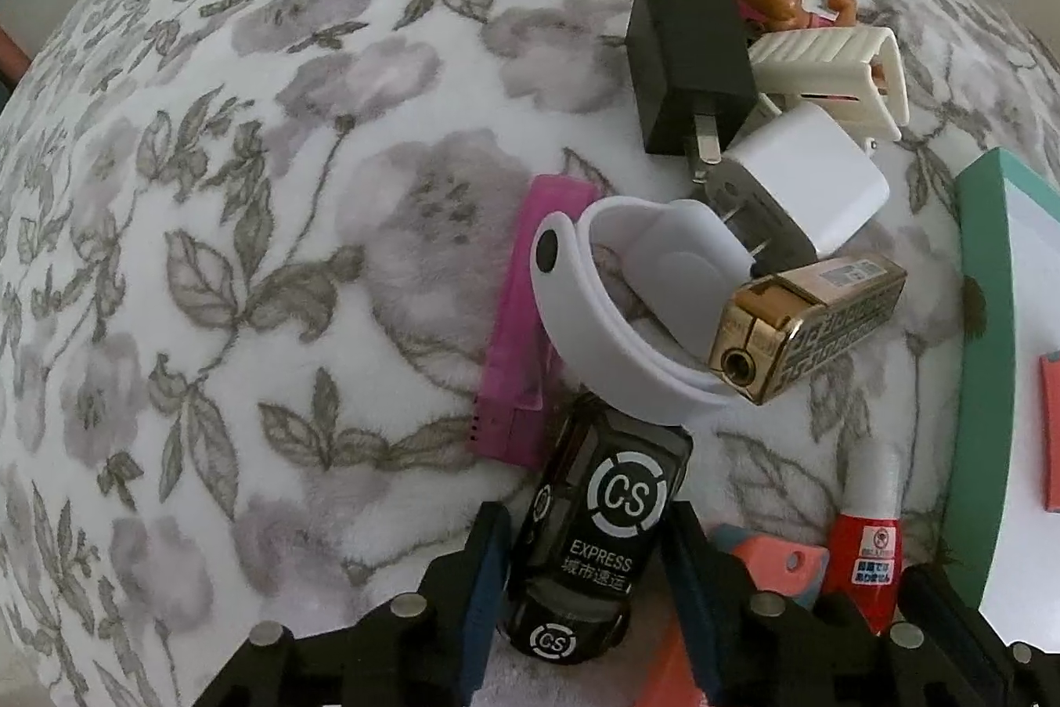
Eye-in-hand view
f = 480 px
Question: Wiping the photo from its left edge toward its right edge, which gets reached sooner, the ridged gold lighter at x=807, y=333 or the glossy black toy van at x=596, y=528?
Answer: the glossy black toy van

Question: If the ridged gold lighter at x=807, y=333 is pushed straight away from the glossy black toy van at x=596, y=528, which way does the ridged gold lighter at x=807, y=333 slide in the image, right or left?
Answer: right

